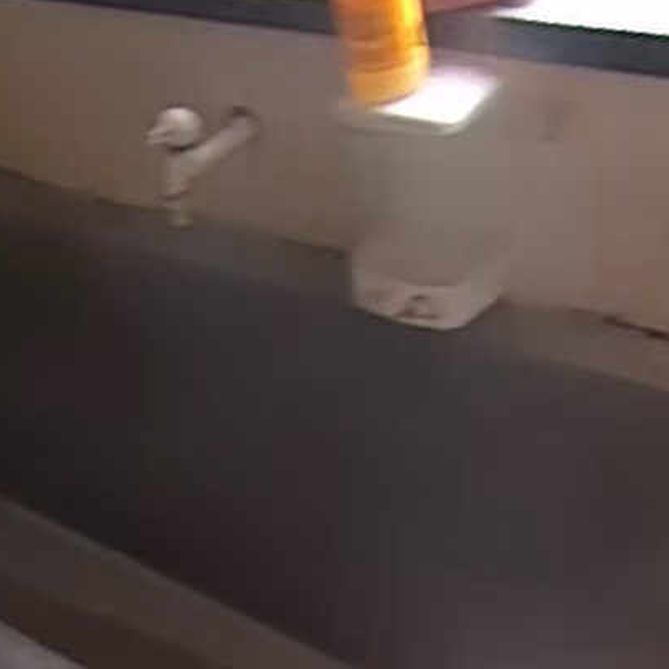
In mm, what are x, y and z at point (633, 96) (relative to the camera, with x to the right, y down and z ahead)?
(223, -177, 996)

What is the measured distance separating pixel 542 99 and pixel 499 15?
83 mm

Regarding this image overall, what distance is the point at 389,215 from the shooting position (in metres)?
1.092

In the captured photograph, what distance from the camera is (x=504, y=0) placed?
3.442 ft

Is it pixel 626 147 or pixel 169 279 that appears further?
pixel 169 279

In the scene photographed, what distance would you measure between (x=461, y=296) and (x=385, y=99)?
0.172 m

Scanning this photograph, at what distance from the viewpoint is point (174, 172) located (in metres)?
1.137

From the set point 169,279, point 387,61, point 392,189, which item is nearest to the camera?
point 387,61

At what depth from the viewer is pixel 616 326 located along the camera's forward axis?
1.060m

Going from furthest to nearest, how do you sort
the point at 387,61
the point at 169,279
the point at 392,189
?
the point at 169,279 > the point at 392,189 > the point at 387,61

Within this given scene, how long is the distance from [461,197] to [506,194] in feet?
0.123

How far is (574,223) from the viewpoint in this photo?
41.02 inches

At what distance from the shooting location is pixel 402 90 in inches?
39.02

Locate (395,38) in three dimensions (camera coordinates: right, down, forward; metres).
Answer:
(0.044, -0.217, 0.971)

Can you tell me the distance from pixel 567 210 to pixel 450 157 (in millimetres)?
104

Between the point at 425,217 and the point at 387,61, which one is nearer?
the point at 387,61

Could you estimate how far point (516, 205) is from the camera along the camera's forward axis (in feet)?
3.473

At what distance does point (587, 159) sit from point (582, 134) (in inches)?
0.84

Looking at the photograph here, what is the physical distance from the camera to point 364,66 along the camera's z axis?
0.981 metres

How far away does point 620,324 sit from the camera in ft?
3.471

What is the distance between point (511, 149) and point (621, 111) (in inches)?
3.49

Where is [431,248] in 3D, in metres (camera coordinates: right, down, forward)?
(0.081, -0.071, 1.093)
